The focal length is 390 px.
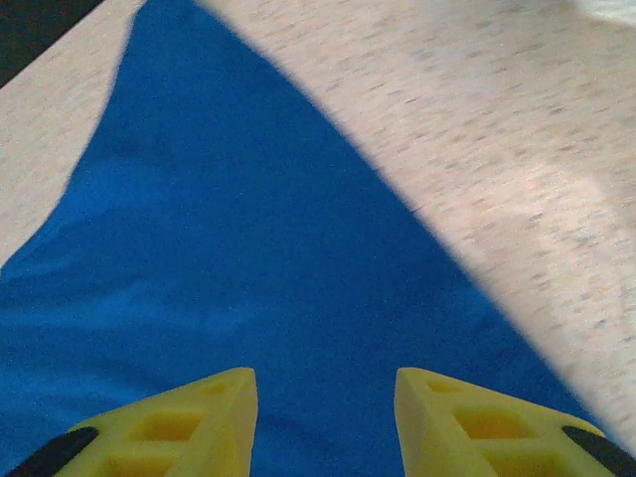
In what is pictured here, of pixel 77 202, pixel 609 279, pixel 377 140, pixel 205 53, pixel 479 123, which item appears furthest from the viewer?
pixel 77 202

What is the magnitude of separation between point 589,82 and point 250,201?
179 millimetres

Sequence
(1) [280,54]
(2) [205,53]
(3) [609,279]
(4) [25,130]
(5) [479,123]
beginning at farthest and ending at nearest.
(4) [25,130] → (2) [205,53] → (1) [280,54] → (5) [479,123] → (3) [609,279]

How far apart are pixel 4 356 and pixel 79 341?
4.18 inches

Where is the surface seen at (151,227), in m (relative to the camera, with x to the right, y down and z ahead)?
(-0.118, -0.011, 0.273)

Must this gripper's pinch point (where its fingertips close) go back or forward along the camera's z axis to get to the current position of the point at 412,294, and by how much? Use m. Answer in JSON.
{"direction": "forward", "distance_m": 0.104}

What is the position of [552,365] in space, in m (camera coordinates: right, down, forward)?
(0.104, 0.055, 0.172)

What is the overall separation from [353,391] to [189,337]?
0.12 metres

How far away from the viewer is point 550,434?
0.06m

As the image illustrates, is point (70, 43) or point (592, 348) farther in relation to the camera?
point (70, 43)

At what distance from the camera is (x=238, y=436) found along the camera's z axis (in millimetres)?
76

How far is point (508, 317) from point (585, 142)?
0.08 metres

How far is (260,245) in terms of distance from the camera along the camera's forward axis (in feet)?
0.77

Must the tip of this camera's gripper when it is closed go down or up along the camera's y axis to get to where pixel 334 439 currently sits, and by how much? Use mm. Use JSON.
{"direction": "down", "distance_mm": 75}

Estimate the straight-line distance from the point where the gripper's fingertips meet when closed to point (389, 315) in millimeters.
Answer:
115

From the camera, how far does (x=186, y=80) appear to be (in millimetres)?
259

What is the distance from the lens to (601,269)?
16.4cm

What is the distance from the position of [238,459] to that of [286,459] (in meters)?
0.17

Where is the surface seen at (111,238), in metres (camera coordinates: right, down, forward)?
(-0.156, -0.003, 0.290)

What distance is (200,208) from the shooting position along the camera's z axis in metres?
0.25

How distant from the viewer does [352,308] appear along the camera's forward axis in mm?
211

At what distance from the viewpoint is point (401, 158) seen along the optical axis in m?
0.20

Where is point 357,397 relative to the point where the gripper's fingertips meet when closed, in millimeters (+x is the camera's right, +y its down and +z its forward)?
(19, 50, 117)

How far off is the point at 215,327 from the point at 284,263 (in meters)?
0.07

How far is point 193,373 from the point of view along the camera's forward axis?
0.850ft

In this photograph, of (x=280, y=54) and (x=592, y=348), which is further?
(x=280, y=54)

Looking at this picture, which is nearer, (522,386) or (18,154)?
(522,386)
